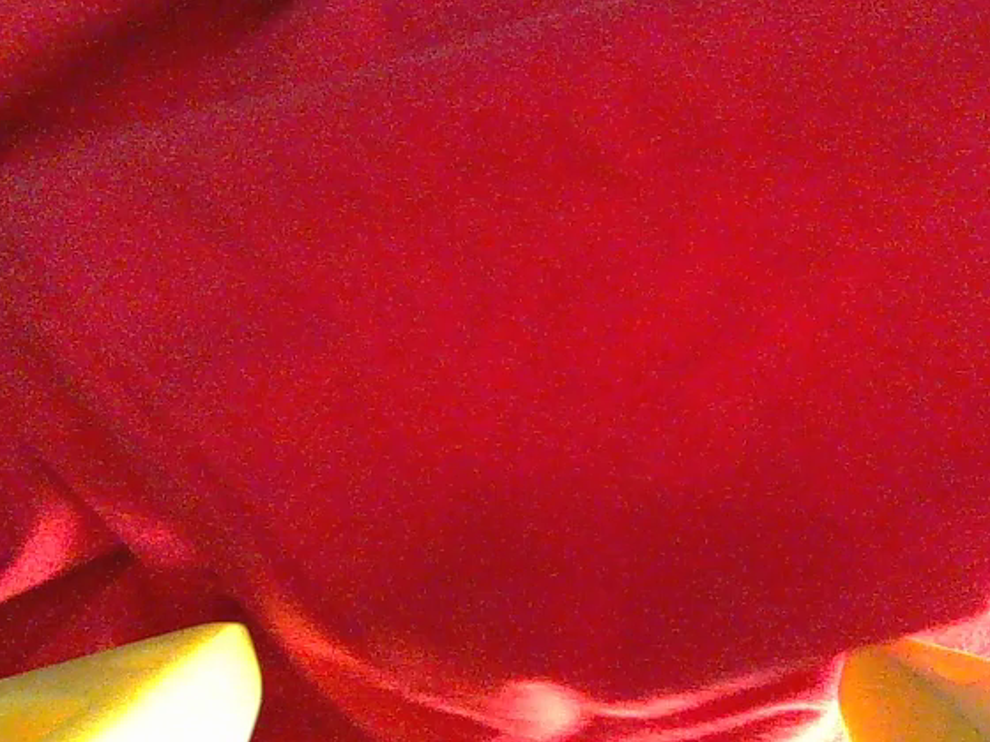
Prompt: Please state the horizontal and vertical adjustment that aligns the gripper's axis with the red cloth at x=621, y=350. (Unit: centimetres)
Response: 0.9cm right; 4.0cm up

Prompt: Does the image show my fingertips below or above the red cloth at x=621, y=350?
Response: below

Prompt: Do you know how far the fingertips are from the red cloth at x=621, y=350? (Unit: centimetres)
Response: approx 4.4cm

